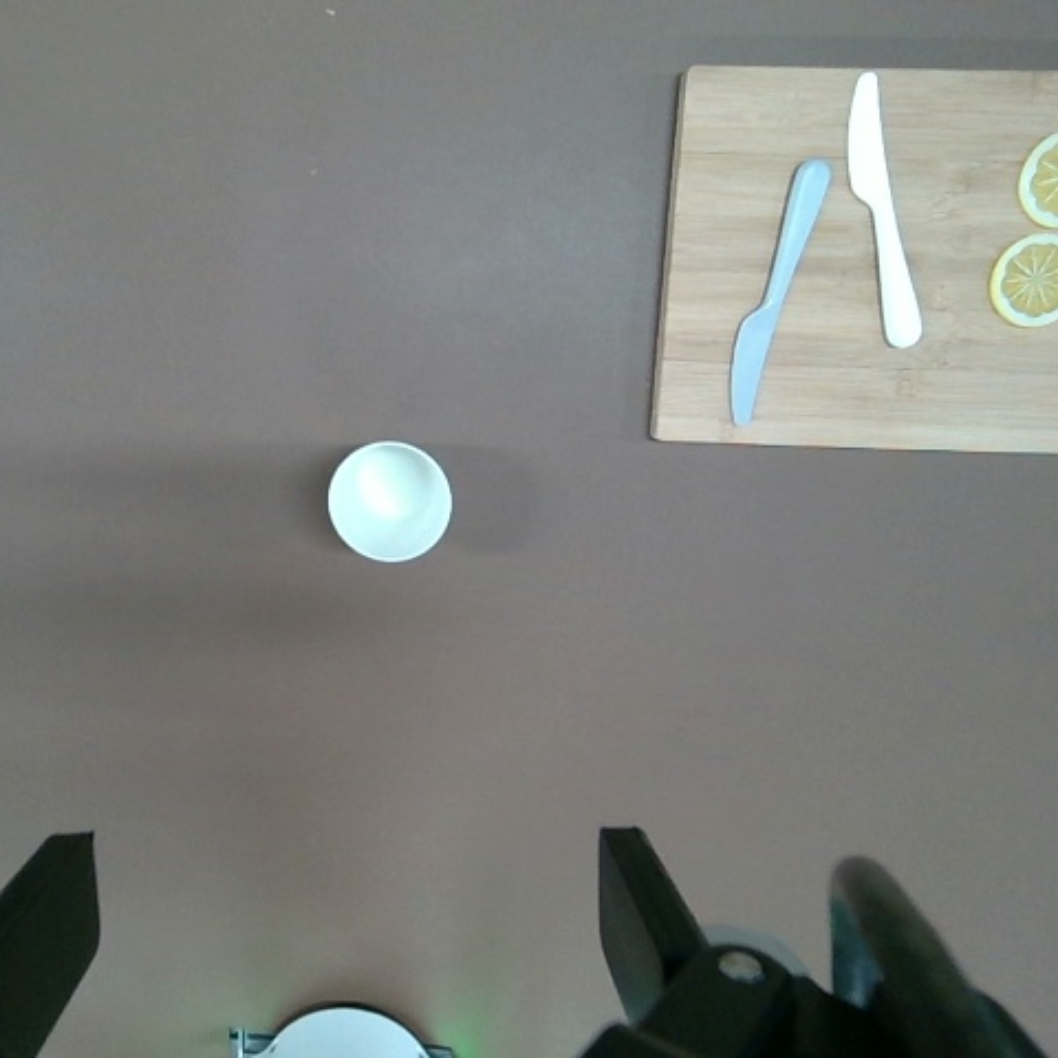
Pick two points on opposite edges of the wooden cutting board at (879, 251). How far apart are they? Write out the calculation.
True size: about 24.1 cm
Edges: (876, 448), (883, 71)
Size in pixels = sqrt((883 - 876)^2 + (448 - 71)^2) = 377 px
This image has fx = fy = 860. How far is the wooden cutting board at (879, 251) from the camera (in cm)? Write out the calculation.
Distance from the camera = focal length * true size / size in pixels = 860 * 24.1 / 377 = 55.0 cm
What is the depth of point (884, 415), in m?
0.580
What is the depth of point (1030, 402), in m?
0.578
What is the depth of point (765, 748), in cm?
64.7
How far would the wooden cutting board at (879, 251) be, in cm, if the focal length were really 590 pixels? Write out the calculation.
Distance from the camera = focal length * true size / size in pixels = 590 * 24.1 / 377 = 37.7 cm
